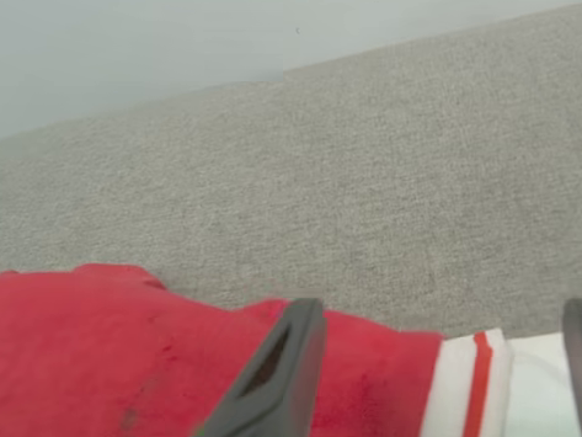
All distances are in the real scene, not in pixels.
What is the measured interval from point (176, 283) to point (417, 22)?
38.6cm

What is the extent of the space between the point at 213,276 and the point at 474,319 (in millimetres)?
104

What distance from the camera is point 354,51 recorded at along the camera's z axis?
1.841 ft

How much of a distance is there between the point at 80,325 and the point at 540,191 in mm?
158

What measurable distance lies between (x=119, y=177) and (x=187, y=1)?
277mm

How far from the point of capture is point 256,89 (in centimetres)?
39.3

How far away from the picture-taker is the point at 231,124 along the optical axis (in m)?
0.351

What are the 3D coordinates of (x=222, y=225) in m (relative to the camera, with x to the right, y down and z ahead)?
(-0.028, 0.004, 0.265)

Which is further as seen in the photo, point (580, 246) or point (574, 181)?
point (574, 181)

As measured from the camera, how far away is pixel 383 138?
0.922 ft

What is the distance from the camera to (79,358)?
0.147 meters

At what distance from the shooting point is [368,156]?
0.893ft

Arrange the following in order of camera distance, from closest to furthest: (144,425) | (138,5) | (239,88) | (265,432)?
(265,432) → (144,425) → (239,88) → (138,5)

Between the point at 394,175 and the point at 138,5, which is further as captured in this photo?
the point at 138,5

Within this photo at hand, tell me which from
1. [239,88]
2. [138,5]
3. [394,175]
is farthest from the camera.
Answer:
[138,5]

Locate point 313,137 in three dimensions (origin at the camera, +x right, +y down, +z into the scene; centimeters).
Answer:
(1.2, -3.9, 30.5)

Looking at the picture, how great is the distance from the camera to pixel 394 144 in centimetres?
27.4

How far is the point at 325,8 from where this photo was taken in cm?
54.4

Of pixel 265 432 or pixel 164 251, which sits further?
pixel 164 251

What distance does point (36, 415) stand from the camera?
142mm

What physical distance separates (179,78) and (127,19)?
62mm

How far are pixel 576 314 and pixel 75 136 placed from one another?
0.373 m

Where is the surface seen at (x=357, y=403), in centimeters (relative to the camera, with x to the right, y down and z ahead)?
(1.4, 4.0, 12.9)
